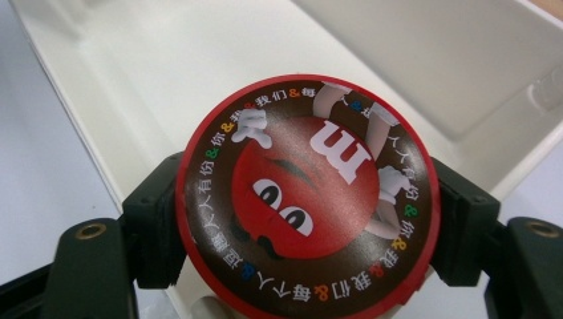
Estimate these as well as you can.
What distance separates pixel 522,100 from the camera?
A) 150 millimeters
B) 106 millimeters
A) 150 millimeters
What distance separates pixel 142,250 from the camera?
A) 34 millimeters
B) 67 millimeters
B) 67 millimeters
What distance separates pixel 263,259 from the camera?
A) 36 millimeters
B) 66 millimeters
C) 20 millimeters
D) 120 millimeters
B) 66 millimeters
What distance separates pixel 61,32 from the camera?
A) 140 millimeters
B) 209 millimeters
B) 209 millimeters
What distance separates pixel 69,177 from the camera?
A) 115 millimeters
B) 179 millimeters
B) 179 millimeters
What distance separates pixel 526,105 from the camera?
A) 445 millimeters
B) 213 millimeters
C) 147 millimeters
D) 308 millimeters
C) 147 millimeters
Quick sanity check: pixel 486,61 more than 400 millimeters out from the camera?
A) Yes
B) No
B) No
